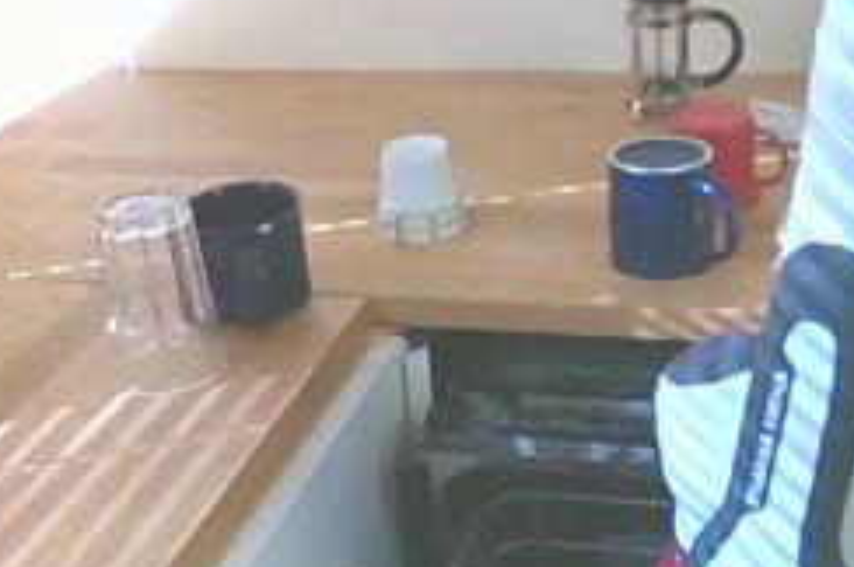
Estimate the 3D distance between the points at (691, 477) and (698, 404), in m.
0.051
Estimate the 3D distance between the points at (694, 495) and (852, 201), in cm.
24.9
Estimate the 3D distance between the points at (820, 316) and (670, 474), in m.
0.210
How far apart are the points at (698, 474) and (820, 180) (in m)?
0.226
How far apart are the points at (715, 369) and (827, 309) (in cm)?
16.1
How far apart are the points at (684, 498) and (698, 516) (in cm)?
1.4
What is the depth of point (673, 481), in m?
0.858
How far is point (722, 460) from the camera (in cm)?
83.2
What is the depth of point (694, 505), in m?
0.854
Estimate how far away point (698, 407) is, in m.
0.827
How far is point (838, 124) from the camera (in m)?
0.684
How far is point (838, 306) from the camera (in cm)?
67.6
